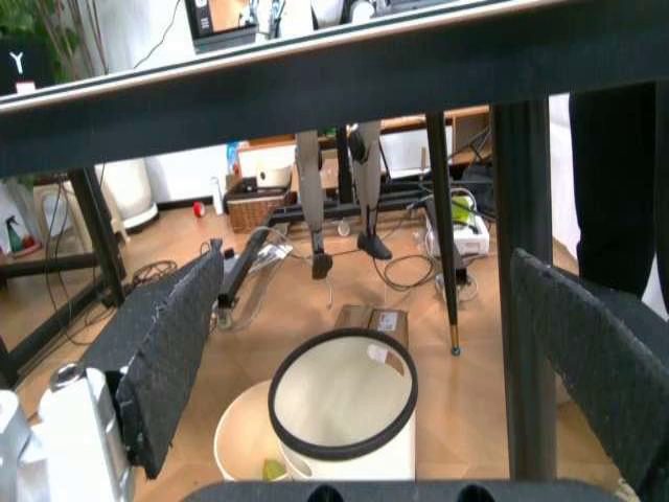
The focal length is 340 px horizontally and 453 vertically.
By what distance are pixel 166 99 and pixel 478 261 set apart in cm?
159.2

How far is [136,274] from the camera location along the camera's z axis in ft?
6.686

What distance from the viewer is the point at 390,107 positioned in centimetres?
22.8

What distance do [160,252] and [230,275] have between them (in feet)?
3.274

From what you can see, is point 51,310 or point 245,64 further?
point 51,310

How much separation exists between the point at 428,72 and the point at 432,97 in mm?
13

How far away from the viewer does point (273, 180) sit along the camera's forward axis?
85.80 inches

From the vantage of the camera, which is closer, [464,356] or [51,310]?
[464,356]

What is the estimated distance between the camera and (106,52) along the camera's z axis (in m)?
2.643

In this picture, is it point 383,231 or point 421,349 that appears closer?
point 421,349

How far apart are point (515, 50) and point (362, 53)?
0.305 feet

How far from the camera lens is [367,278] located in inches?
64.18

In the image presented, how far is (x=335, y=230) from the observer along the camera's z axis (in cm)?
207.8

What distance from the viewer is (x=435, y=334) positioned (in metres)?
1.260

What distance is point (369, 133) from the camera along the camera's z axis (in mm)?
1206

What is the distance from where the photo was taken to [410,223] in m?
2.054

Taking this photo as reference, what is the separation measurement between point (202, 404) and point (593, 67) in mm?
1230

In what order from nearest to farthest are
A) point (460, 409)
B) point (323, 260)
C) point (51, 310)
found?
point (460, 409), point (323, 260), point (51, 310)

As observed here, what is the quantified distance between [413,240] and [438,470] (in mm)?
1132

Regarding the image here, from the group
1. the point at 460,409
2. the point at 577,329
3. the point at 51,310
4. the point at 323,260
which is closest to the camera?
the point at 577,329

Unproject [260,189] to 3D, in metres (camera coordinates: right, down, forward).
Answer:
(-0.473, -0.303, 2.236)

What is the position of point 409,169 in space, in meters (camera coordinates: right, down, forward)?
(0.541, -0.426, 2.371)

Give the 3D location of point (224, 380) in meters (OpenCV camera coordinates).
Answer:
(-0.397, 0.356, 1.233)
